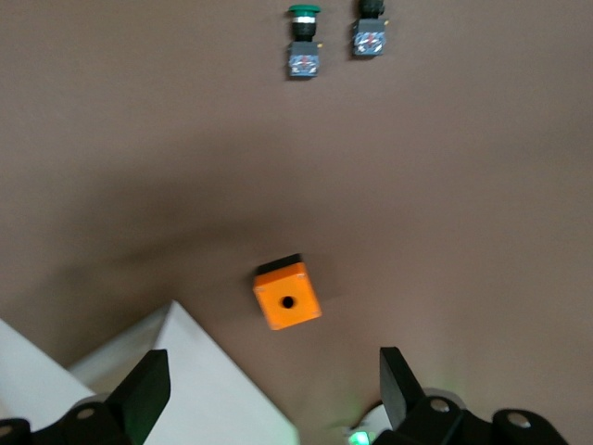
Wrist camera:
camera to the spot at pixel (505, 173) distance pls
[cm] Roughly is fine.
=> 52
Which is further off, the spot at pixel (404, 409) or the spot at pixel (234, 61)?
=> spot at pixel (234, 61)
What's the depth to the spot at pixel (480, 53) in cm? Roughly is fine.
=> 46
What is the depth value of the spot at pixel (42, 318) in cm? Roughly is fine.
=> 56
